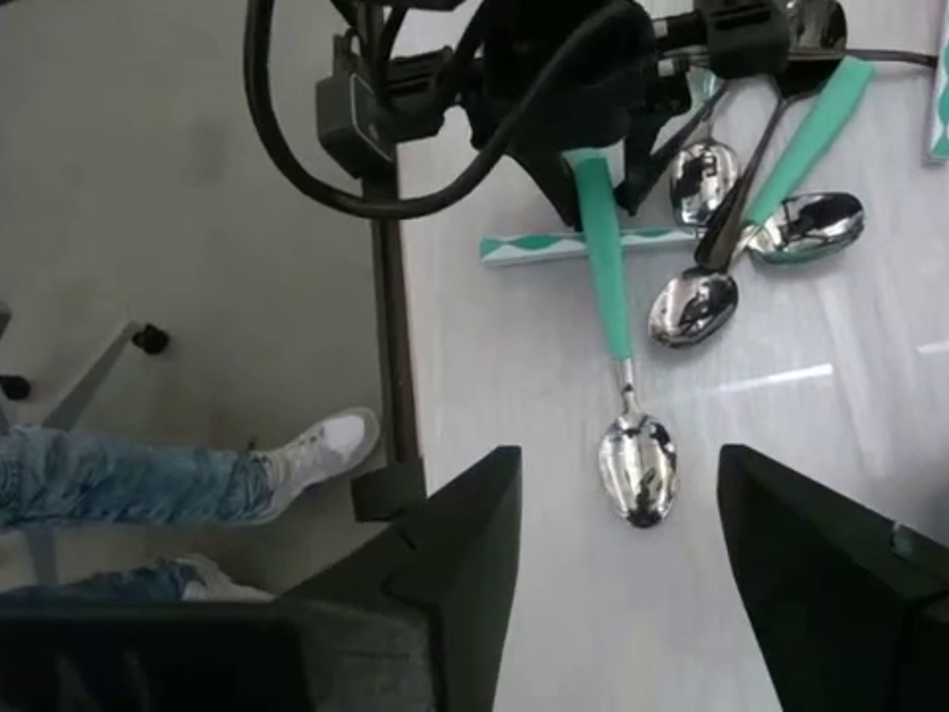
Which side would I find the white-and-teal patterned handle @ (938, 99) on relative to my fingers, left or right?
Right
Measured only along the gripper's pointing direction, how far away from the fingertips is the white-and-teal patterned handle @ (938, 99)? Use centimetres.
26.2 centimetres
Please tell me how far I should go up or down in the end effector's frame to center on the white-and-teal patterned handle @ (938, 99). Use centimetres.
6.6 centimetres up
